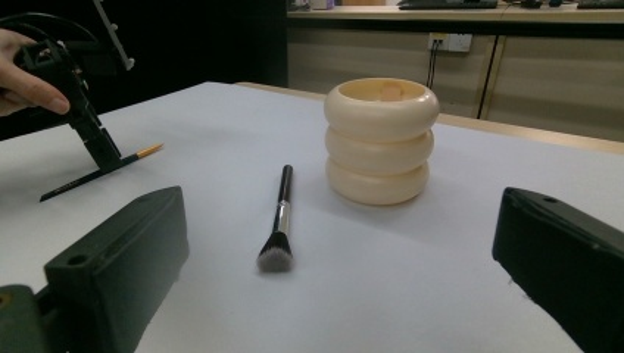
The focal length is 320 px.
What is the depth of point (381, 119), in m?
0.254
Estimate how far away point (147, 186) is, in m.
0.349
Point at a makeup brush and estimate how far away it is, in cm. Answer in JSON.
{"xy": [274, 261], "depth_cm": 23.7}
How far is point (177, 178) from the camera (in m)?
0.362
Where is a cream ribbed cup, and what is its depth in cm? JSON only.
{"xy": [381, 111], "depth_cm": 25.4}
